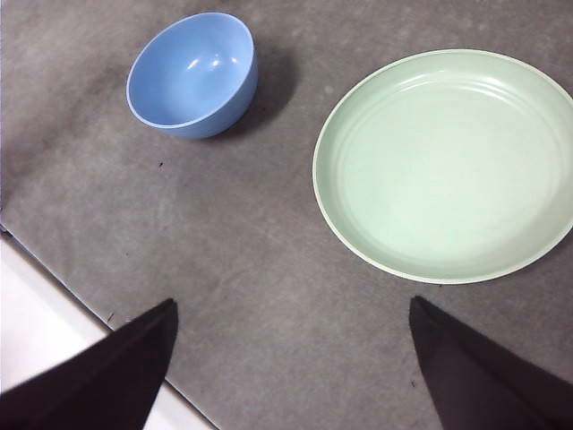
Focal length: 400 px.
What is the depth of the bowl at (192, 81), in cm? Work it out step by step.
True size ≈ 13.1 cm
Edges: (129, 75), (257, 75)
Size in the image = 257 − 129 = 128 px
Distance from the camera = focal length × true size ÷ size in the image = 400 × 13.1 ÷ 128 = 40.9 cm
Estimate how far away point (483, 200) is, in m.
0.307
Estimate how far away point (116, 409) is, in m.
0.089
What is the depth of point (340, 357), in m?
0.301
